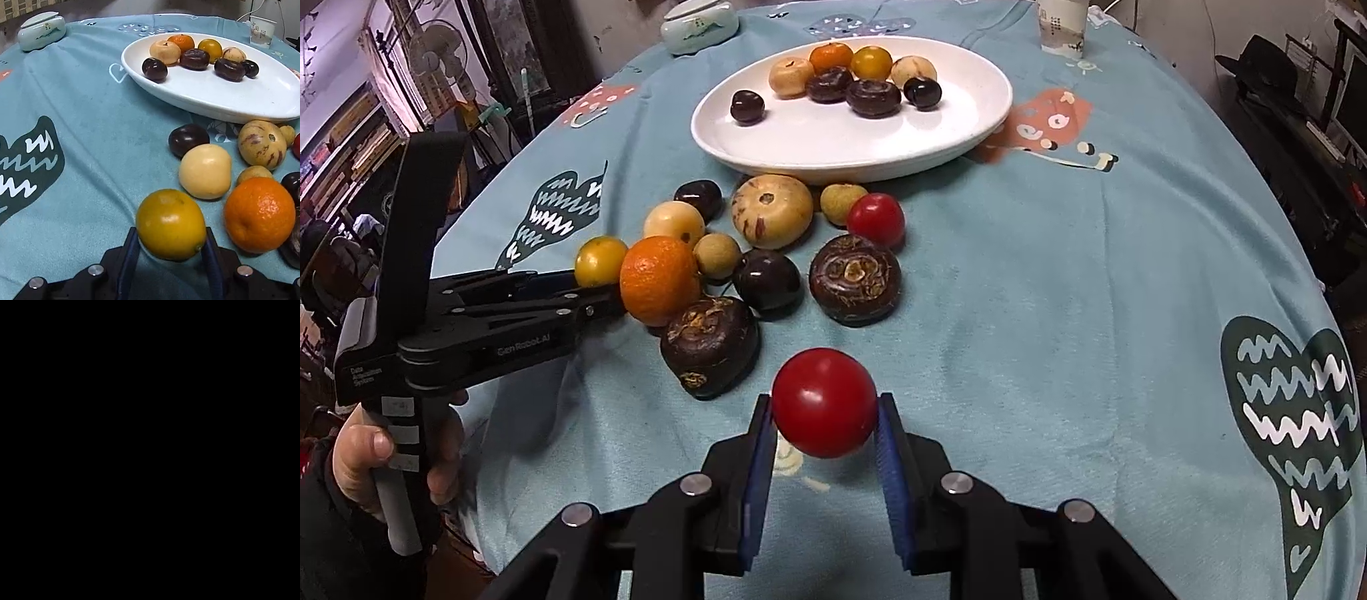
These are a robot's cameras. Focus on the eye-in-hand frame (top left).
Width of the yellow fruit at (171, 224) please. That'd be about 0.036 m.
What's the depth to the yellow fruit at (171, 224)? About 0.096 m from the camera.
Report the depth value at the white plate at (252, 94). I'd say 0.232 m.
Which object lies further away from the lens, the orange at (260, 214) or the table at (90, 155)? The farther one is the table.
